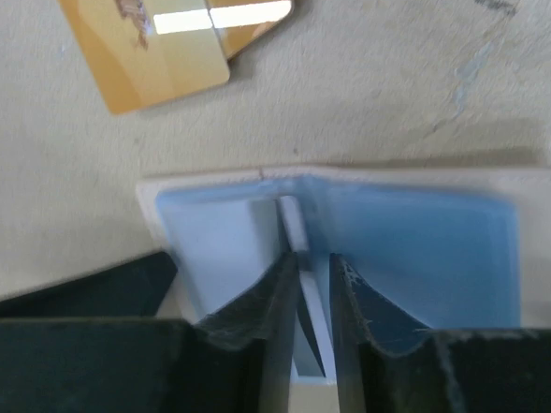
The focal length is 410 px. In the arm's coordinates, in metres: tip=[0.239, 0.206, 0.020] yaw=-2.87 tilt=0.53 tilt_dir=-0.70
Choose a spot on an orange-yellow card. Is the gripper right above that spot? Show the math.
Orange-yellow card: at (136, 10)
Where the gripper would land: (319, 255)
Gap right in the picture ≈ -0.059 m
Gap up in the picture ≈ 0.085 m
Picture right, in the arm's axes = (cos(yaw), sin(yaw)) = (cos(-2.87), sin(-2.87)) = (-0.963, -0.268)
Picture up, in the arm's axes = (-sin(yaw), cos(yaw)) = (0.268, -0.963)
Move = gap right × picture right + gap up × picture up = -0.059 × (-0.963, -0.268) + 0.085 × (0.268, -0.963) = (0.080, -0.066) m
Goal = tip + move = (0.239, 0.206) + (0.080, -0.066) = (0.319, 0.140) m
Length of the move = √(0.080² + (-0.066)²) = 0.104 m
Lined up (within 0.02 m)? 0.104 ≥ 0.02, so no
